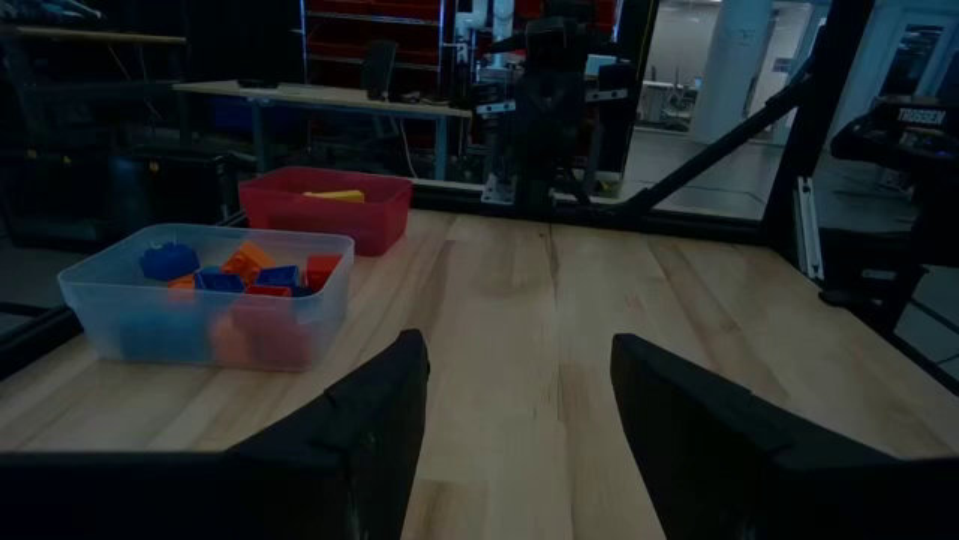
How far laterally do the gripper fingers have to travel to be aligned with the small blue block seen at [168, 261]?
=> 28.1cm left
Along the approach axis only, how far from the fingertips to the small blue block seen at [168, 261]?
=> 29.4cm
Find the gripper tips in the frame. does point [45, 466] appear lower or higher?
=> lower
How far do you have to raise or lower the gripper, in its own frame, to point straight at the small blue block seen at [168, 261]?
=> 7.5cm down
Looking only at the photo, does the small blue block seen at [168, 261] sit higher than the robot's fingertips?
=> yes
